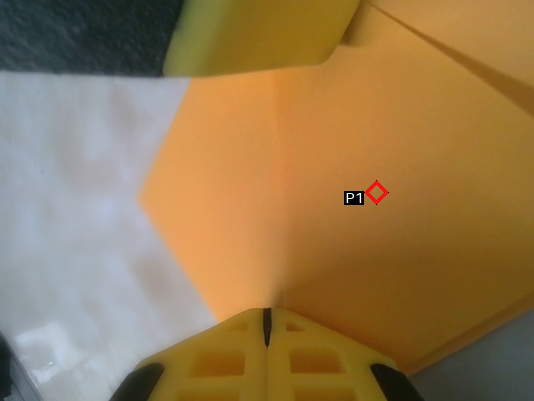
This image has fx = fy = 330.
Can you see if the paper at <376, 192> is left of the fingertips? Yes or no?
No

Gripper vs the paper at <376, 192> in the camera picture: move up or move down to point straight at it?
Up

